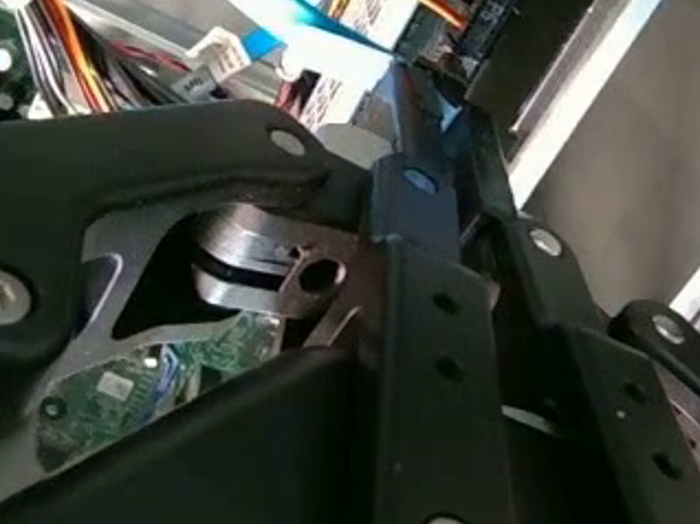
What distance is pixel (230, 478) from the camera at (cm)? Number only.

7.2

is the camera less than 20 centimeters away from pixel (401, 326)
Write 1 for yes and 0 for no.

1

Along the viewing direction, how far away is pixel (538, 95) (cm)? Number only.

17.0

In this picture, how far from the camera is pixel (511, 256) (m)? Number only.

0.118

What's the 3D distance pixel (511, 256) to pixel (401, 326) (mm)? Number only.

37

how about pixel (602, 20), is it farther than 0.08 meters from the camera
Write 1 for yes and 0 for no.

1

